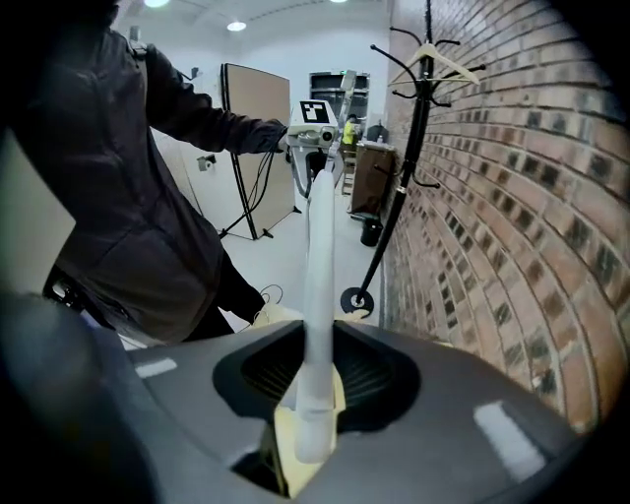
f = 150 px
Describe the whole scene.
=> A person in a dark jacket stands on the left of a white-walled room, reaching toward a white device with a black-and-white square marker. A long white object runs up the middle of the view, and a black coat stand with a hanger on it stands beside a brick wall on the right. Beige panels, a cabinet and other items are in the background.
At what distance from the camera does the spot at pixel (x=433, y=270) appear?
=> Roughly 0.560 meters.
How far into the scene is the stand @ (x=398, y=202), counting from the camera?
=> Roughly 0.594 meters.
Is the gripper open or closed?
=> It looks closed or nearly closed around a long white object, though its jaws are hard to make out clearly.
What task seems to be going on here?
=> Someone seems to be handling a white device near a coat stand, perhaps to hang up or take down a hanger, but the exact task isn't clear.
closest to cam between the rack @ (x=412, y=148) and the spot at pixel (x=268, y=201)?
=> The rack @ (x=412, y=148).
